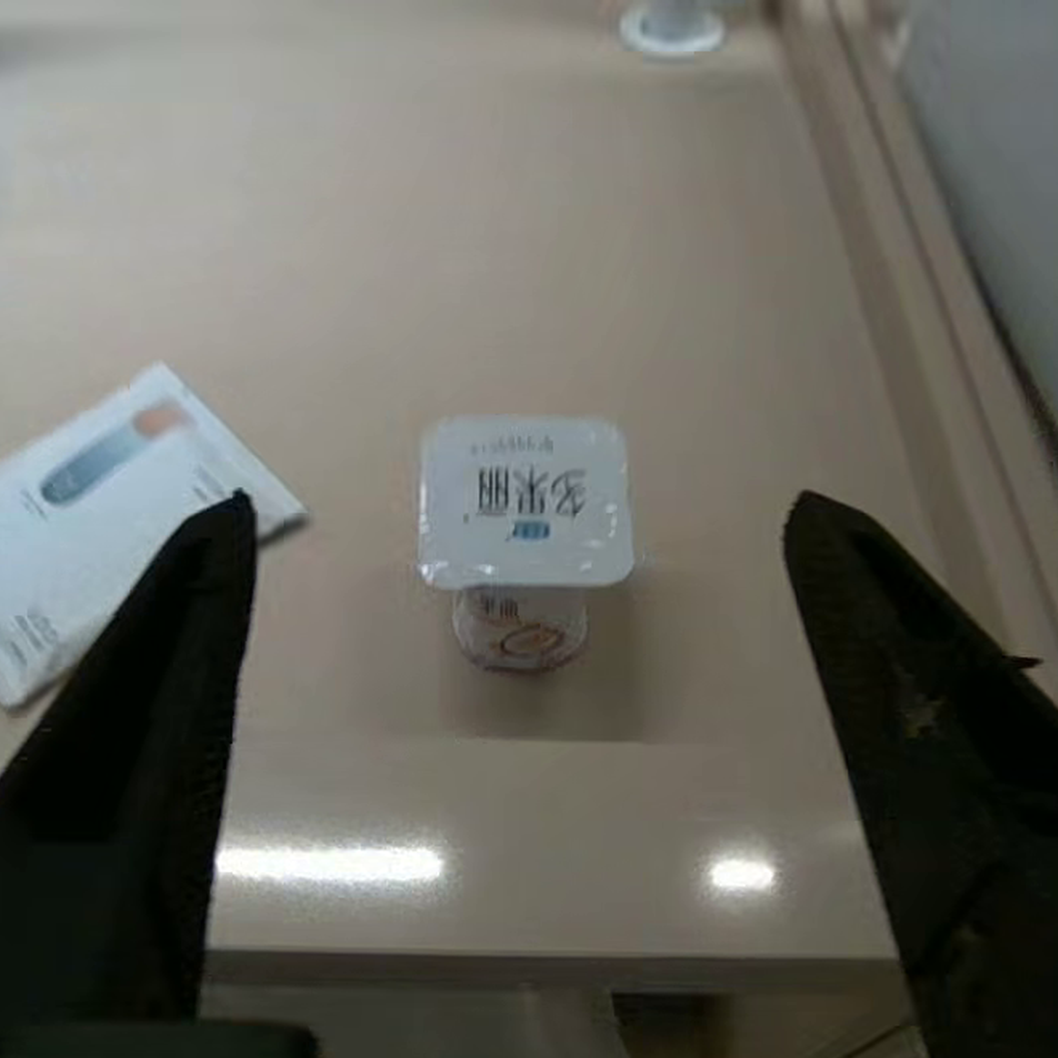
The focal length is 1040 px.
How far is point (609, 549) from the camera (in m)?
0.30
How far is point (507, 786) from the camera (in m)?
0.33
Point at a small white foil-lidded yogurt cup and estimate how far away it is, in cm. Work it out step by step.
Position in the image: (526, 475)
Opposite edges: (526, 417), (526, 670)
Apparent size = 670 - 417 = 253 px
True size ~ 8.2 cm
Distance = focal length * true size / apparent size = 1040 * 8.2 / 253 = 33.7 cm
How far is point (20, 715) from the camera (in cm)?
34.5
